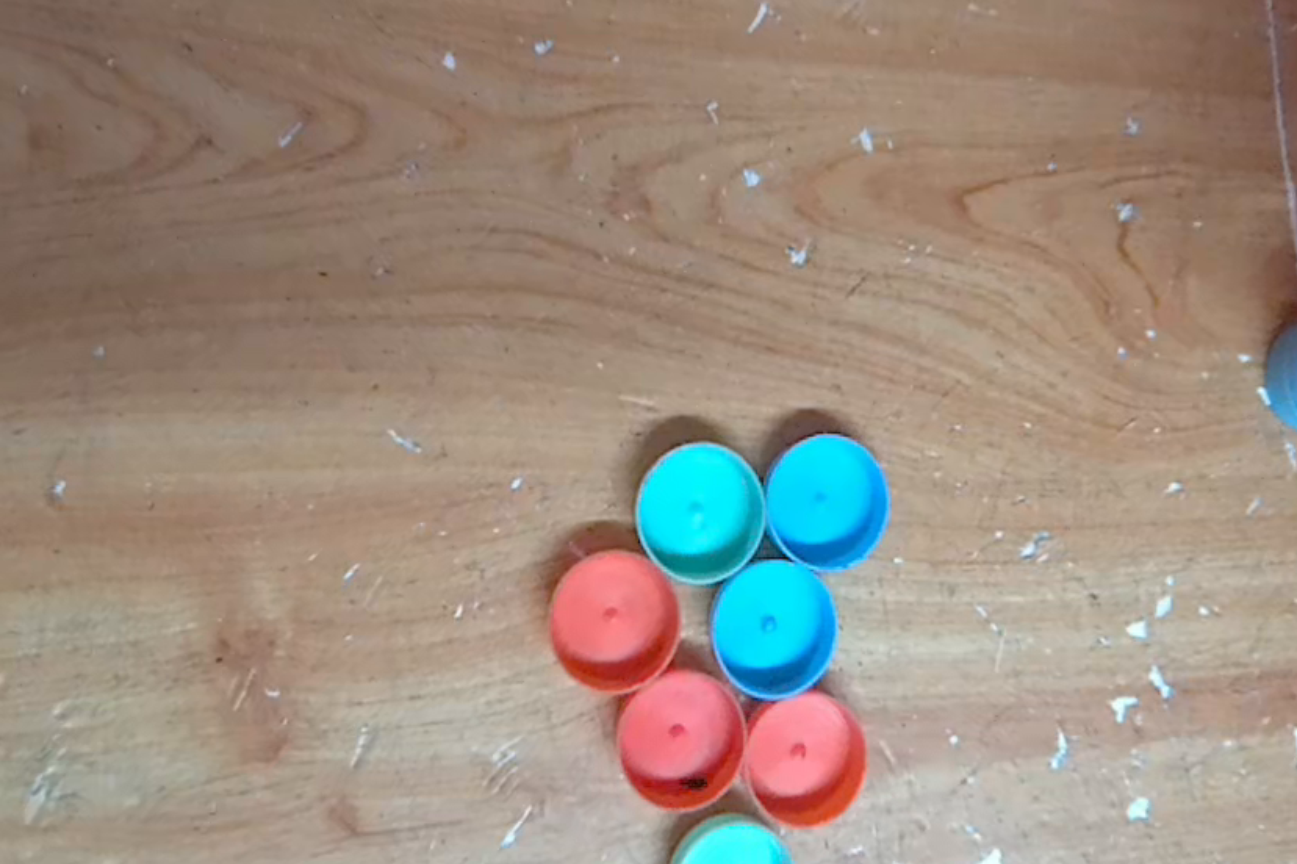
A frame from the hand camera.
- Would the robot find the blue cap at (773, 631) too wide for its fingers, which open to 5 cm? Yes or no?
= no
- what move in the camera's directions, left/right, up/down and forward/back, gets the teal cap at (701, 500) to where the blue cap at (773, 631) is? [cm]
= 1.5 to the right / 2.6 down / 0.4 forward
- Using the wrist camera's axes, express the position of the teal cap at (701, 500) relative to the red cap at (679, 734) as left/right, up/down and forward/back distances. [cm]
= 0.5 to the right / 4.5 up / 0.0 forward
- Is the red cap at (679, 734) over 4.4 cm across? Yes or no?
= no
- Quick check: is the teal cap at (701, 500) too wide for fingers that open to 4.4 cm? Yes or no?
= no
